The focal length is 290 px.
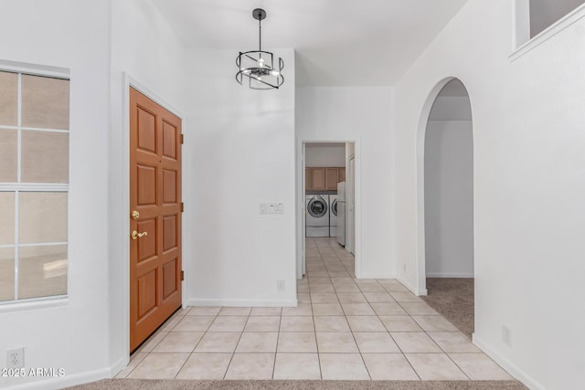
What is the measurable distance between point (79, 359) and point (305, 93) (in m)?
3.70

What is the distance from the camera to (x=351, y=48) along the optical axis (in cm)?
304

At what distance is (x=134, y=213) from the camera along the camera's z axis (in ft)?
6.84

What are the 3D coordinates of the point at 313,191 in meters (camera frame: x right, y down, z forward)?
(0.57, -0.10, 8.02)

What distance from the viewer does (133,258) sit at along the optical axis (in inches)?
82.0

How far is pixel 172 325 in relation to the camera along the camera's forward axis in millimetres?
2602

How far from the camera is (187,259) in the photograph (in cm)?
305

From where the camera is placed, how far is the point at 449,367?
193 centimetres

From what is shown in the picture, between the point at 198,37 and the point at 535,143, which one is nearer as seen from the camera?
the point at 535,143

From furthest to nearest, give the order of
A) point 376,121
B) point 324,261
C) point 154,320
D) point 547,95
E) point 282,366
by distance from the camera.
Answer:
point 324,261
point 376,121
point 154,320
point 282,366
point 547,95

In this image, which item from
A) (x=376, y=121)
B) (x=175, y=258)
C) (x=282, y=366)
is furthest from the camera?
(x=376, y=121)

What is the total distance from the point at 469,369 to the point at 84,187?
9.00ft

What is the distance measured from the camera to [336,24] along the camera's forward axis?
8.49 feet

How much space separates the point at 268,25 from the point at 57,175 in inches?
80.6

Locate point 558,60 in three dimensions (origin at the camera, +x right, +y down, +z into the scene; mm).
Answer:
(1402, -707, 1511)

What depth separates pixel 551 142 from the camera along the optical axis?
1562 millimetres

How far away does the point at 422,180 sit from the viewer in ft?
10.9

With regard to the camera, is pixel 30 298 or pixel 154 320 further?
pixel 154 320

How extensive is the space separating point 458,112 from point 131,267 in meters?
4.28

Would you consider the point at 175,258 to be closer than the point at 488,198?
No

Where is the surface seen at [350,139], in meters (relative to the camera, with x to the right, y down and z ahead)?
(0.82, -0.79, 4.05)

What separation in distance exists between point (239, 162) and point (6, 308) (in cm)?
203

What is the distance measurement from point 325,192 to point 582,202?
6610 mm
